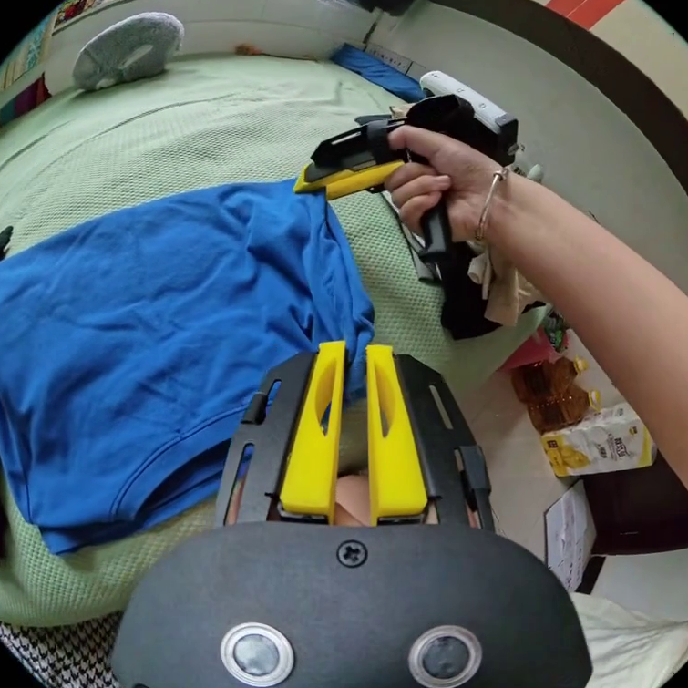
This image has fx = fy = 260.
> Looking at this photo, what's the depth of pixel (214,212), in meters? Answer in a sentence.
The camera is separated from pixel (214,212) by 0.308 meters.
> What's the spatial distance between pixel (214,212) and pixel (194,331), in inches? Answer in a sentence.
The distance from pixel (214,212) to pixel (194,331) is 7.1 inches.
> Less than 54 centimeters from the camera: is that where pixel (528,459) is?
no
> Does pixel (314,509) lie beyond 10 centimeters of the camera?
no
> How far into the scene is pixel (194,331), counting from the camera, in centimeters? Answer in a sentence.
From the lens, pixel (194,331) is about 24.8 centimeters away.
